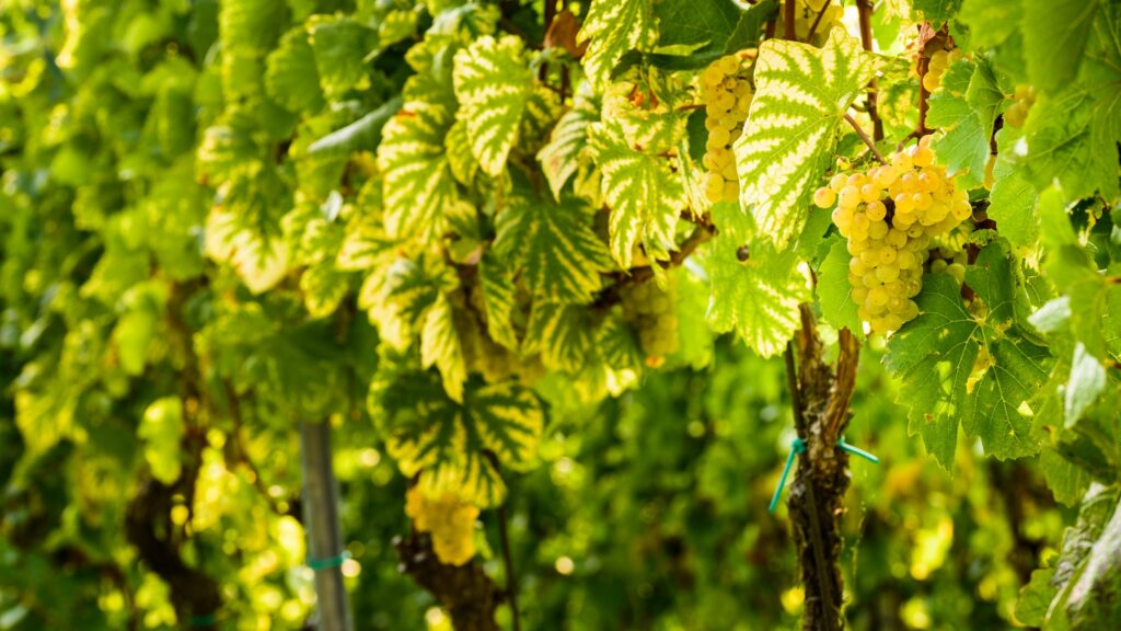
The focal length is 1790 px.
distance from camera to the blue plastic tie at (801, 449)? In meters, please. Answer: 1.48 m
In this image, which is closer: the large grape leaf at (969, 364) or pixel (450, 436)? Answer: the large grape leaf at (969, 364)
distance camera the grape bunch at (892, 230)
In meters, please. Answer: 1.08 m
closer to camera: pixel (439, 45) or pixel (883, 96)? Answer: pixel (883, 96)
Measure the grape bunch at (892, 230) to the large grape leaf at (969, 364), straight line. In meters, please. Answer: 0.12 m
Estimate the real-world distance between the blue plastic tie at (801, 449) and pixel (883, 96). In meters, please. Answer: 0.33 m
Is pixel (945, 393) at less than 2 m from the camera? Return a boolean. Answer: true
